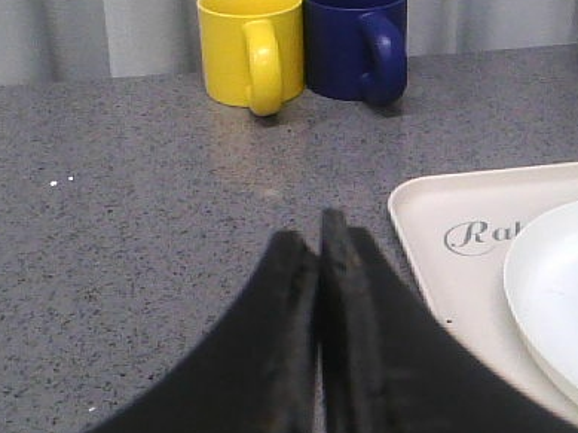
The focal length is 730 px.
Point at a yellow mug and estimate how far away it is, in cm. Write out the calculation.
Pixel: (250, 24)
Endpoints: (203, 52), (302, 47)
Size in pixels = √((302 − 203)² + (52 − 47)²) = 99 px
True size ≈ 8.2 cm
Distance from the camera = focal length × true size / size in pixels = 730 × 8.2 / 99 = 60.5 cm
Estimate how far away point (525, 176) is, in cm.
48.1
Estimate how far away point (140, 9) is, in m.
0.652
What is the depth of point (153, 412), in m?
0.067
